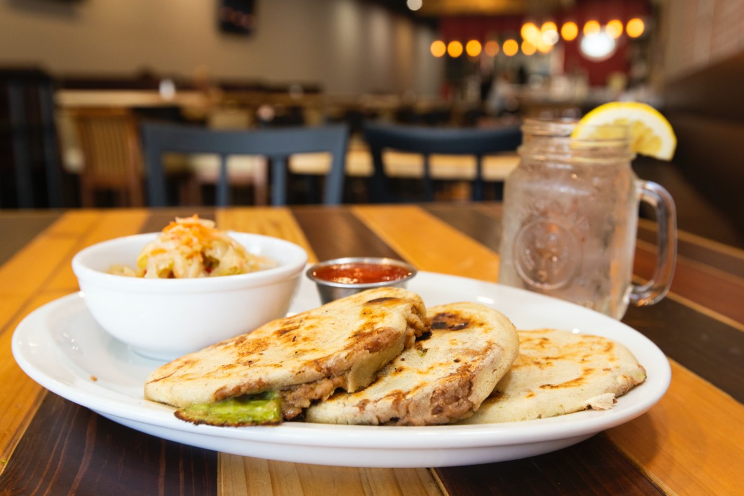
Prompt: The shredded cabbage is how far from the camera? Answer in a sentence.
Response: It's about 0.567 metres away.

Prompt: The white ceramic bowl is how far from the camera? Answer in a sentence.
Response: It's about 0.514 metres away.

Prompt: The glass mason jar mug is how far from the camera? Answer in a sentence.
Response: It's about 0.605 metres away.

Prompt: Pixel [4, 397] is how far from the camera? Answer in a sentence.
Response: It's about 0.501 metres away.

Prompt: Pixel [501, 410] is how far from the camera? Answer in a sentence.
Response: It's about 0.442 metres away.

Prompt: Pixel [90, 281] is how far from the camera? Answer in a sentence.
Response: It's about 0.528 metres away.

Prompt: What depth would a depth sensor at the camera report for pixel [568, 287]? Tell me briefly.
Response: 0.612 metres, roughly.

